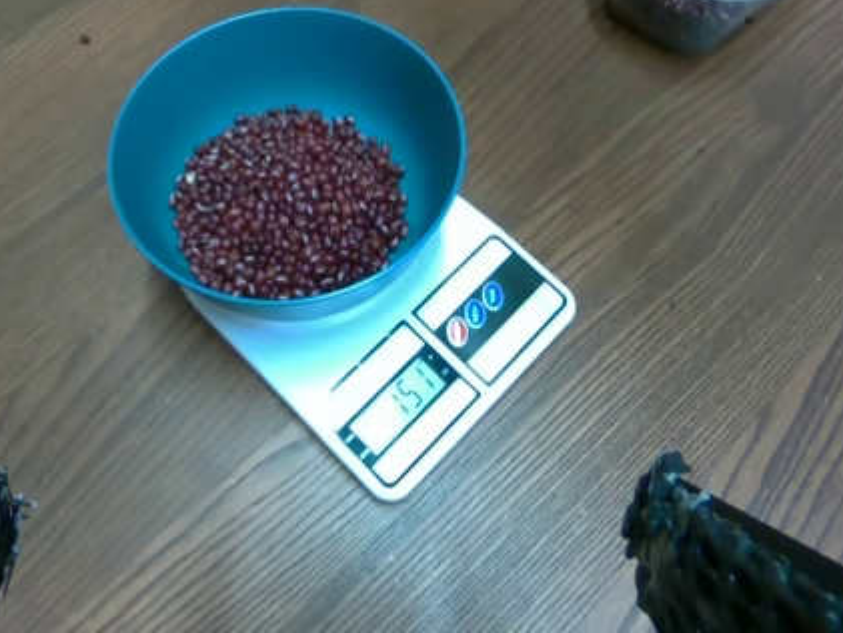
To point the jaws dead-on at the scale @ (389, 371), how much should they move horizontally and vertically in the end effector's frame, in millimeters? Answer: Go 30 mm to the right and 120 mm down.
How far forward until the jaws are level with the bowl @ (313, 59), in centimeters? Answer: Around 30.1 cm forward.
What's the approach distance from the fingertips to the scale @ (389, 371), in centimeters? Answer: Approx. 20.9 cm.
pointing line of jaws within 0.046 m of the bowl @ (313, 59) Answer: Yes.
